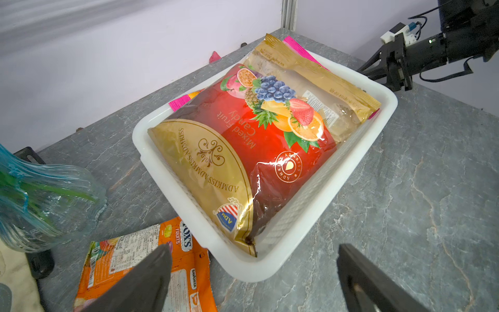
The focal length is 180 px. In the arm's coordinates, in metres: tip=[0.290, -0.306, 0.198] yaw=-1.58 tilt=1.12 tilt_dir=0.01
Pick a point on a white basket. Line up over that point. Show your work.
White basket: at (288, 226)
Going straight down, the gripper lands at: (255, 270)
Offset right in the picture ≈ 0.037 m
Offset up in the picture ≈ 0.038 m
Picture right, in the arm's axes = (cos(yaw), sin(yaw)) = (cos(-1.58), sin(-1.58)) = (-0.009, -1.000)
Picture up, in the arm's axes = (-sin(yaw), cos(yaw)) = (1.000, -0.009)
Move = offset right × picture right + offset up × picture up = 0.037 × (-0.009, -1.000) + 0.038 × (1.000, -0.009) = (0.038, -0.037) m
Goal = tip + move = (0.290, -0.306) + (0.038, -0.037) = (0.328, -0.343) m
Length of the move = √(0.038² + (-0.037)²) = 0.053 m
Already lined up (within 0.02 m)? 0.053 ≥ 0.02, so no
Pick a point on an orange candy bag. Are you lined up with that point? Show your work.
Orange candy bag: at (113, 256)
Going straight down, the gripper lands at: (255, 270)
Offset right in the picture ≈ -0.195 m
Offset up in the picture ≈ 0.023 m
Picture right, in the arm's axes = (cos(yaw), sin(yaw)) = (cos(-1.58), sin(-1.58)) = (-0.009, -1.000)
Picture up, in the arm's axes = (-sin(yaw), cos(yaw)) = (1.000, -0.009)
Move = offset right × picture right + offset up × picture up = -0.195 × (-0.009, -1.000) + 0.023 × (1.000, -0.009) = (0.025, 0.195) m
Goal = tip + move = (0.290, -0.306) + (0.025, 0.195) = (0.315, -0.111) m
Length of the move = √(0.025² + 0.195²) = 0.197 m
Lined up (within 0.02 m)? 0.197 ≥ 0.02, so no
